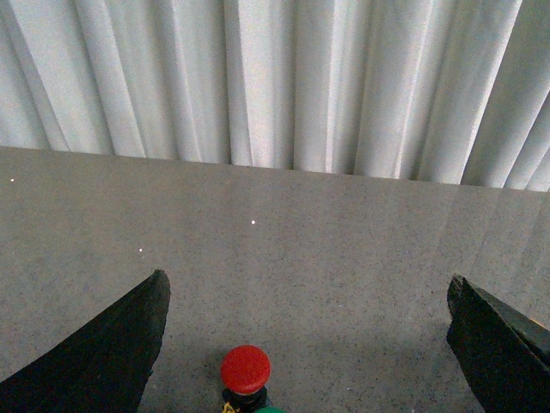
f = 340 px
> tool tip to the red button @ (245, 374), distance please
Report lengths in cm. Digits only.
18.4
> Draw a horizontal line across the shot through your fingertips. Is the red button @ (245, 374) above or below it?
below
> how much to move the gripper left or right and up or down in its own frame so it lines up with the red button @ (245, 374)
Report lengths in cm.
left: 3.1, then down: 16.2
